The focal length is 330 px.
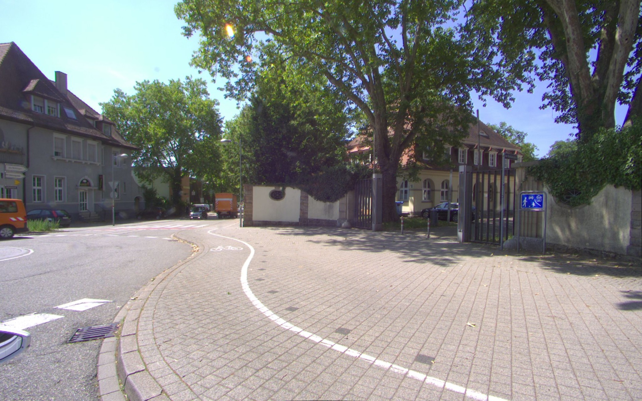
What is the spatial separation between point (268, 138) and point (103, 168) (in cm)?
2384

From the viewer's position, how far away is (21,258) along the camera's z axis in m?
8.79

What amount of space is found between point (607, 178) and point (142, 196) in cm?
4695

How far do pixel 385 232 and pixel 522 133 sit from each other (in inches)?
1564

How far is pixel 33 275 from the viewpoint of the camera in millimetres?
6879

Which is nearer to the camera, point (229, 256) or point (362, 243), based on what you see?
point (229, 256)

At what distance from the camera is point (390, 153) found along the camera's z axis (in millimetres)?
21246

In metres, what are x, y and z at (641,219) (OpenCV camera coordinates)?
(7.83, 0.29, 8.04)

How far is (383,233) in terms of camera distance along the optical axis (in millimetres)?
16829

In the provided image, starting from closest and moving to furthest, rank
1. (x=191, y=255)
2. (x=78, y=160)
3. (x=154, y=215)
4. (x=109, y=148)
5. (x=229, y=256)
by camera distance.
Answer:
(x=229, y=256), (x=191, y=255), (x=78, y=160), (x=109, y=148), (x=154, y=215)

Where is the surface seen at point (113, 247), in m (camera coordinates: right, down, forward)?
(-7.54, 1.41, 11.93)

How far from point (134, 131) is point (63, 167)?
14886mm

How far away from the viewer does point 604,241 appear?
8979 millimetres

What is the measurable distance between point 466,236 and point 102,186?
3580 centimetres

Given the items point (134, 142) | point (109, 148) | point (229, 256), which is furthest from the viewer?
point (134, 142)

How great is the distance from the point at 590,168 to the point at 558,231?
206 centimetres

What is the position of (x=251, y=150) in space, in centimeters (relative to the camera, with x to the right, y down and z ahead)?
(-481, -371, 2275)

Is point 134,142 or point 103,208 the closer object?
point 103,208

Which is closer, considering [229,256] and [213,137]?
[229,256]

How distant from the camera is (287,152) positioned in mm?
22322

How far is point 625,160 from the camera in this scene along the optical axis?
8234 millimetres

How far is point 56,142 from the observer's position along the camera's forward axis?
29.7 meters

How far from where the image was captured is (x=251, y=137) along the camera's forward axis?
22.0 metres
